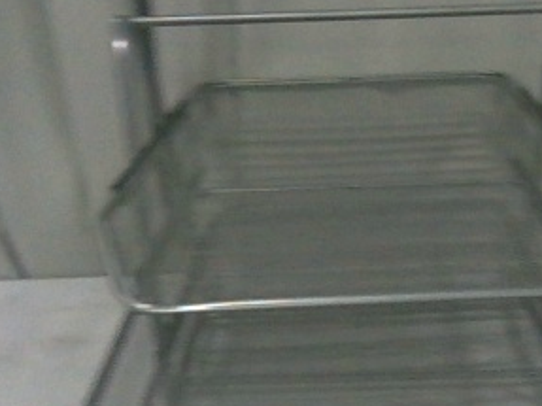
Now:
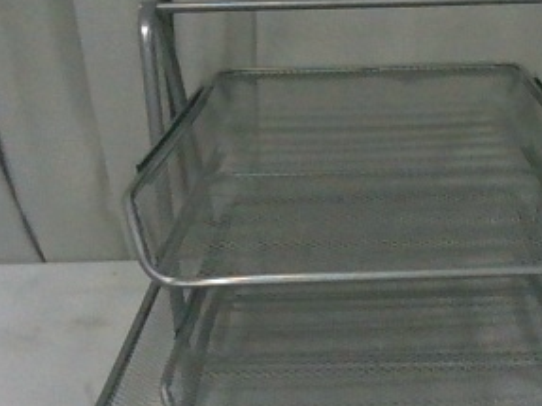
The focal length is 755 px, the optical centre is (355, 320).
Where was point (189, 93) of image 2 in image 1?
[169, 107]
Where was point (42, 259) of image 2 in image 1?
[21, 276]
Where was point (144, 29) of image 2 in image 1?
[120, 44]
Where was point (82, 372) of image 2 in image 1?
[62, 395]
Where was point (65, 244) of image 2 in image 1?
[44, 259]
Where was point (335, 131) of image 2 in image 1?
[320, 143]
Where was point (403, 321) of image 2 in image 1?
[391, 338]
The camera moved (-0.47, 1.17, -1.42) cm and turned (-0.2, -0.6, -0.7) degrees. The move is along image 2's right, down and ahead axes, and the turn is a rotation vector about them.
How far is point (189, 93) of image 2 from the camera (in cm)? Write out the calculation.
In image 1: (169, 107)
Lens distortion: small
Without the rotation = (169, 107) rotated by (0.2, 0.6, 0.7) degrees = (180, 102)
Shift in x = 180 − 189 = -9 px, too small to triangulate
Depth ≈ 64.9 cm
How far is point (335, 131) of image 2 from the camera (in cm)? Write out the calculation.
In image 1: (320, 143)
Lens distortion: small
Without the rotation = (320, 143) rotated by (0.2, 0.6, 0.7) degrees = (330, 140)
Shift in y = 140 − 131 = 9 px, too small to triangulate
Depth ≈ 67.6 cm
